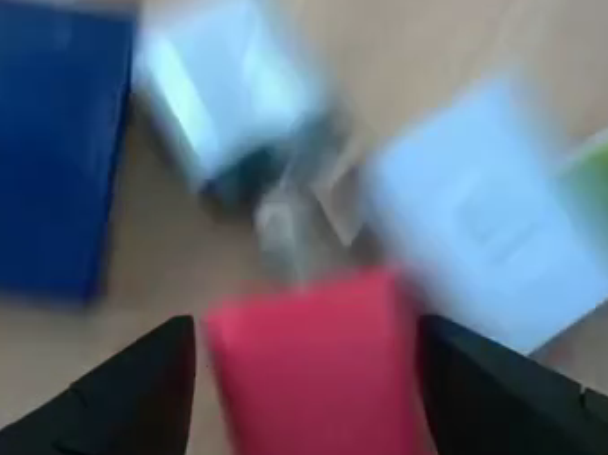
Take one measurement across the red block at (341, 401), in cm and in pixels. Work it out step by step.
Physical size ≈ 3.1 cm
Endpoints: (228, 428), (421, 383)
Apparent size = √((421 − 228)² + (428 − 383)²) = 198 px
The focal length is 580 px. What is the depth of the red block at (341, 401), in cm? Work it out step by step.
Depth = focal length × physical size ÷ apparent size = 580 × 3.1 ÷ 198 = 9.1 cm
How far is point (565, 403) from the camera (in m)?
0.07
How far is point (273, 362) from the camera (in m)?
0.09
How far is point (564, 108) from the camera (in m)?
0.12
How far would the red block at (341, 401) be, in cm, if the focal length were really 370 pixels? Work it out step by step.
Depth = focal length × physical size ÷ apparent size = 370 × 3.1 ÷ 198 = 5.8 cm
